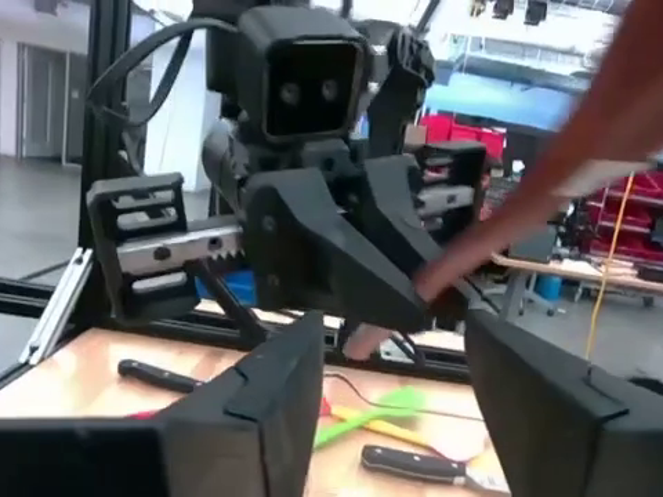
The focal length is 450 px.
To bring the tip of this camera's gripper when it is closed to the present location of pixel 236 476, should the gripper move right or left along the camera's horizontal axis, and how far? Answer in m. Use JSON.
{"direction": "left", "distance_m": 0.027}

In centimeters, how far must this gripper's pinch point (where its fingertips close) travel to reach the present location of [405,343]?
54.9

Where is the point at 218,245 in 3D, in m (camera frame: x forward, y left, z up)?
(0.177, 0.044, 0.001)

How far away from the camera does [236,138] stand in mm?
215

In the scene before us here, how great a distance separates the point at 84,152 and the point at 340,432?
470 millimetres

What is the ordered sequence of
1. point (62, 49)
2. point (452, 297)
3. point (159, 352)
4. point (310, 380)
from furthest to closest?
point (62, 49), point (159, 352), point (452, 297), point (310, 380)

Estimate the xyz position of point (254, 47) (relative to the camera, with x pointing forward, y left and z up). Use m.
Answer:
(0.182, 0.031, 0.083)

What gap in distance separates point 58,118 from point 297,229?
5.64 m

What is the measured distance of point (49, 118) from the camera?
479.3 centimetres

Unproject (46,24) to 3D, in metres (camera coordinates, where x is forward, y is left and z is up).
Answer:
(4.489, 2.837, 2.237)

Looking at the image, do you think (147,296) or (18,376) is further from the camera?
(18,376)

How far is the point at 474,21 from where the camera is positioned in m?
4.07

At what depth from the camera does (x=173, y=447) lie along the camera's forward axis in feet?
0.12

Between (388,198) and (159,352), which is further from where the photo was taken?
(159,352)

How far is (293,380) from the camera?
0.07 metres

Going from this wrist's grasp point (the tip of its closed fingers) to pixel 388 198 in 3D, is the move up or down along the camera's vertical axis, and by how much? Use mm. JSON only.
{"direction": "up", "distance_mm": 38}

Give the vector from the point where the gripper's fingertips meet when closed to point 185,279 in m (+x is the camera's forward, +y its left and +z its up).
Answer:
(0.077, 0.076, 0.006)

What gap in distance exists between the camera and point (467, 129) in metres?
2.32

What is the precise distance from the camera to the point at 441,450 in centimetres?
45.3

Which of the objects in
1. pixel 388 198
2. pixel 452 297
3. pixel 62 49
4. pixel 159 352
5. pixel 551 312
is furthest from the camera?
pixel 62 49

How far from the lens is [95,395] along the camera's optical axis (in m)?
0.47

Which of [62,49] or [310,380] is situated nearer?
[310,380]

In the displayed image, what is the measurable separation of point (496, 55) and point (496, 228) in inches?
185.68

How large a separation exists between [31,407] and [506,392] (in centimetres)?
49.9

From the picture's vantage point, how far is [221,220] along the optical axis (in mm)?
182

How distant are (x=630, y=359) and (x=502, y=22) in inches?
124.25

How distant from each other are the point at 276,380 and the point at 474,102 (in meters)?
4.66
